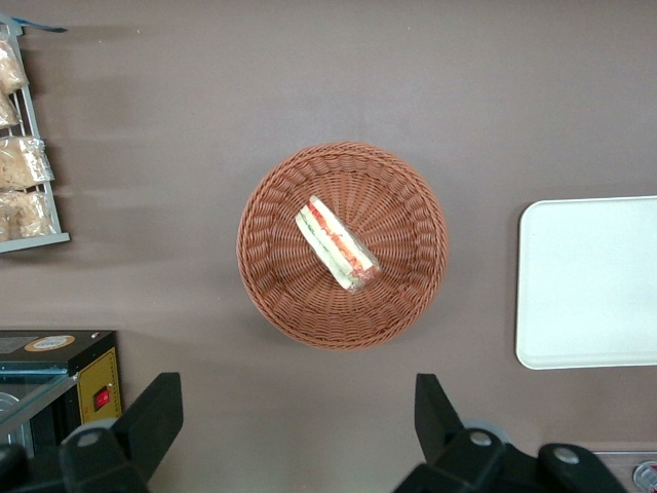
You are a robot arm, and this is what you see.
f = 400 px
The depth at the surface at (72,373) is 518 millimetres.
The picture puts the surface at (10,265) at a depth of 622 millimetres.
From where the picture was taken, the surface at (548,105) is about 571 millimetres away.
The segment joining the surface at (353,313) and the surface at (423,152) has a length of 262 millimetres.
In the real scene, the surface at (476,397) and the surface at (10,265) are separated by 770 millimetres, point to point.
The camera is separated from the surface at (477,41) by 559 millimetres.
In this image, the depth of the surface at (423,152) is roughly 585 millimetres.
